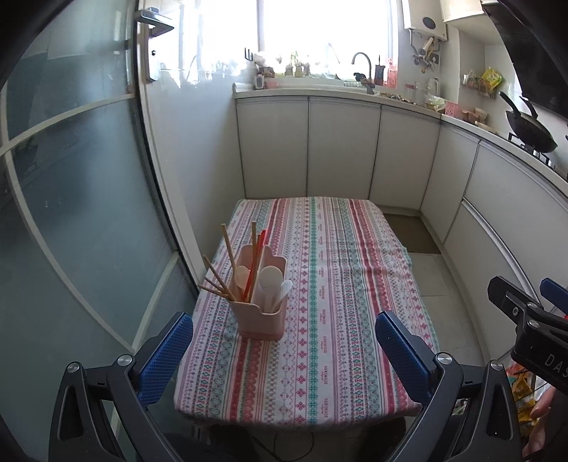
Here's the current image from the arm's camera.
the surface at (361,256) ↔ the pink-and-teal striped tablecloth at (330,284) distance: 6 inches
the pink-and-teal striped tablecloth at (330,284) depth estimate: 22 inches
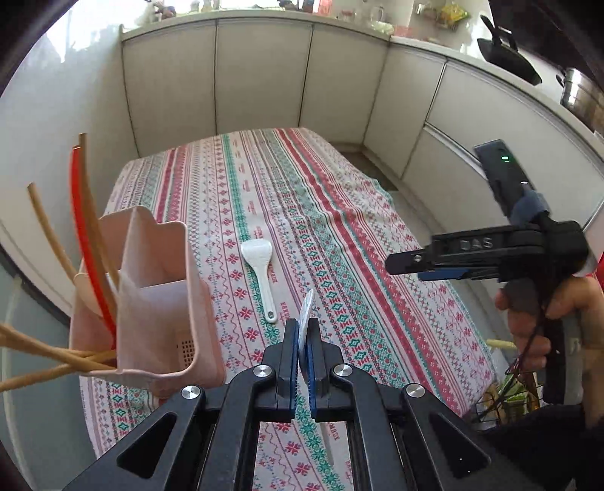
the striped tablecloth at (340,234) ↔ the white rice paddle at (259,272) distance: 6 inches
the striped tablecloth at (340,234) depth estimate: 15 inches
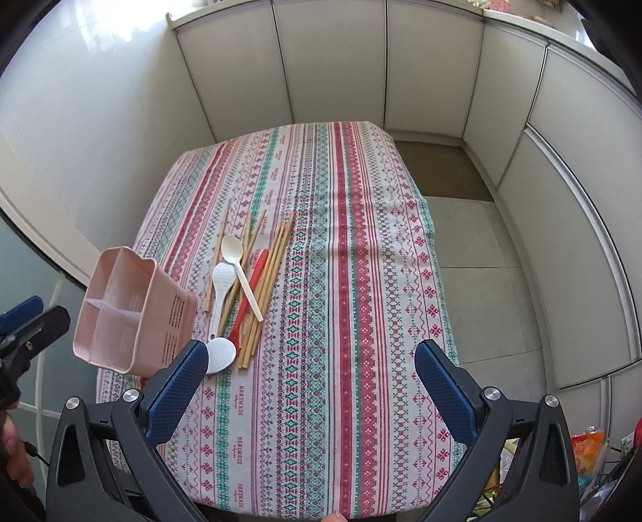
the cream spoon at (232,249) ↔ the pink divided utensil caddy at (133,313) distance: 8 inches
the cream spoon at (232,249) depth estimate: 15 inches
